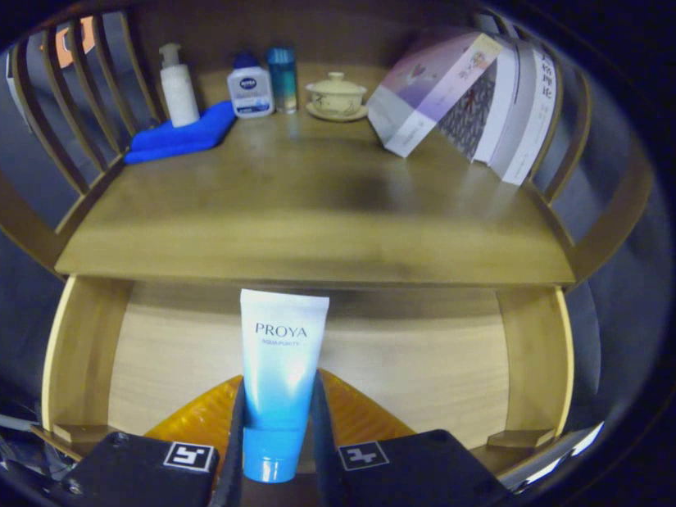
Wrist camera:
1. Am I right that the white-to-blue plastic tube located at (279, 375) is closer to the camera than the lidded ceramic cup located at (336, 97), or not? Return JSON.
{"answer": true}
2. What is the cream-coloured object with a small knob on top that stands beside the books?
It is a lidded ceramic cup resting on a saucer.
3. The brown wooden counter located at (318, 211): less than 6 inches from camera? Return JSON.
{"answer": false}
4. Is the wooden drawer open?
Yes, it is open.
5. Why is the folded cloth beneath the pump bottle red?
It is not red; it is blue.
